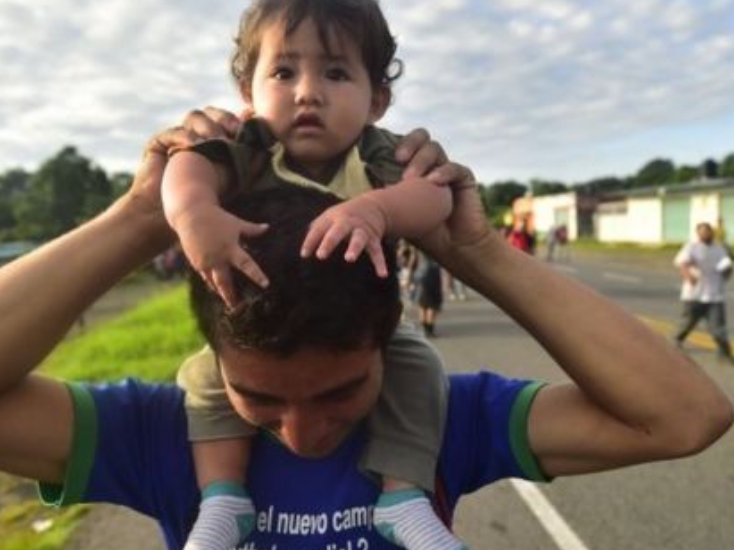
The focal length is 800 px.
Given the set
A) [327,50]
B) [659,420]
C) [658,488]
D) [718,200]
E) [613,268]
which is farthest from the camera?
[718,200]

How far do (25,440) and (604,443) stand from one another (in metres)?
1.23

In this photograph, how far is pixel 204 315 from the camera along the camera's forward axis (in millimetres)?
1546

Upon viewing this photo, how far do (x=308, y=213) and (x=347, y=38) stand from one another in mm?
730

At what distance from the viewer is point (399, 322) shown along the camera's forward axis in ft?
5.62

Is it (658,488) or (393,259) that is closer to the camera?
(393,259)

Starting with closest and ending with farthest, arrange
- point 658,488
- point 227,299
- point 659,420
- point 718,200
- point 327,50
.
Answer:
point 227,299 < point 659,420 < point 327,50 < point 658,488 < point 718,200

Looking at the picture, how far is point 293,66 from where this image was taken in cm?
199

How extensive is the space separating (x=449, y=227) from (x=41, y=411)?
3.12 feet

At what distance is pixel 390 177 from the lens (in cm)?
169

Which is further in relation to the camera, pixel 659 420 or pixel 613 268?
pixel 613 268

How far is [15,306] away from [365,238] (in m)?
0.73

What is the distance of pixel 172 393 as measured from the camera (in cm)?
192

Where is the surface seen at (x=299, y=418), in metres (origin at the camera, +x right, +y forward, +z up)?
(-0.13, 1.54, -0.28)

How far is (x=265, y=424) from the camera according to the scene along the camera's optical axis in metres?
1.60

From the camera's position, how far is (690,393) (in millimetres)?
1671

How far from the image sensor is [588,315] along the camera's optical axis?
1691 millimetres

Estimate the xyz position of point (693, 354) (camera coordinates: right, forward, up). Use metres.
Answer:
(4.43, 11.01, -1.08)

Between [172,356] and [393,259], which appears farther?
[172,356]

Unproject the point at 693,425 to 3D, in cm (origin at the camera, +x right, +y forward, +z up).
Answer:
(67, 166, -31)

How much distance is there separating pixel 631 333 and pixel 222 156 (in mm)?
911

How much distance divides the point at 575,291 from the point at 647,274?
88.1ft

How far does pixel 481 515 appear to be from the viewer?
17.5ft
